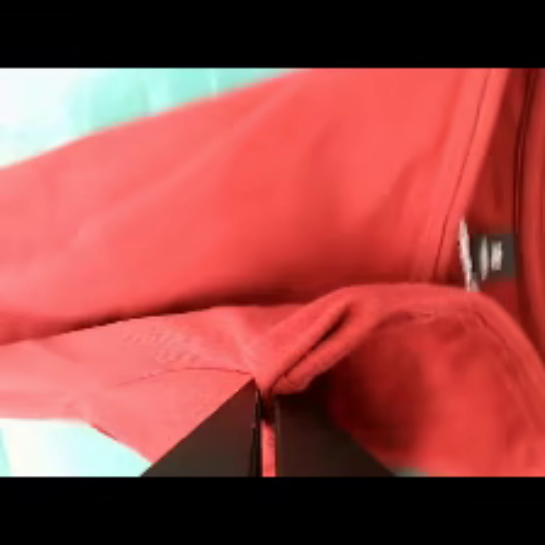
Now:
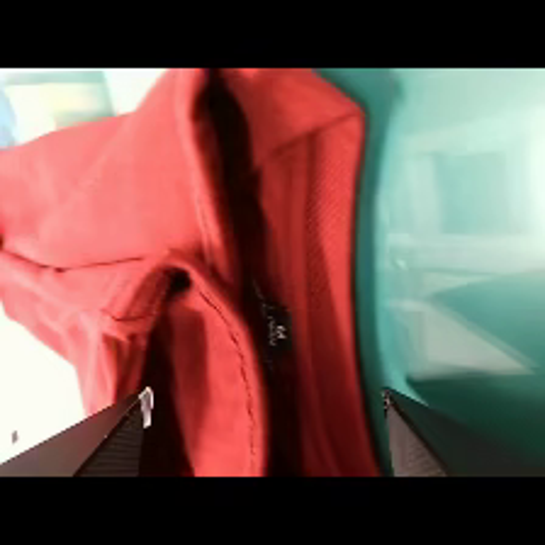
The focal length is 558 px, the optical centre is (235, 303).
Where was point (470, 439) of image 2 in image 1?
on the gripper
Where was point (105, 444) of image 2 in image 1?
on the gripper
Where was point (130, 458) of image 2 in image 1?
on the gripper
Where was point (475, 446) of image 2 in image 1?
on the gripper
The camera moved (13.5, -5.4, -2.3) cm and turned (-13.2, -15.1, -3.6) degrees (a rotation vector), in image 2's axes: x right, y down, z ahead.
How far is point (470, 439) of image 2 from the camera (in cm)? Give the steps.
In image 1: it moves with the camera, so can't triangulate
Depth by eye ~ 12.1 cm
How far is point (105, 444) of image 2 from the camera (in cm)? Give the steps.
In image 1: it moves with the camera, so can't triangulate
Depth by eye ~ 11.6 cm
